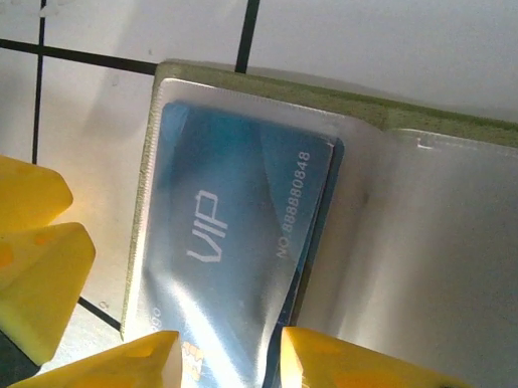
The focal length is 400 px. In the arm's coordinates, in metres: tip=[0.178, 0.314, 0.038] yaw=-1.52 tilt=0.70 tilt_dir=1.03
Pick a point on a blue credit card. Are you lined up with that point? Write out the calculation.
Blue credit card: at (242, 184)
Spot straight below the gripper: (263, 326)
Gap right in the image ≈ -0.005 m
Gap up in the image ≈ 0.037 m
Image right, in the arm's axes = (cos(yaw), sin(yaw)) = (cos(-1.52), sin(-1.52)) = (0.051, -0.999)
Image up, in the arm's axes = (-sin(yaw), cos(yaw)) = (0.999, 0.051)
Move = gap right * image right + gap up * image up = -0.005 * (0.051, -0.999) + 0.037 * (0.999, 0.051) = (0.037, 0.007) m
New position = tip + move = (0.178, 0.314) + (0.037, 0.007) = (0.215, 0.321) m
Distance to move = sqrt(0.037^2 + 0.007^2) = 0.038 m
Lined up (within 0.02 m)? 0.038 >= 0.02, so no
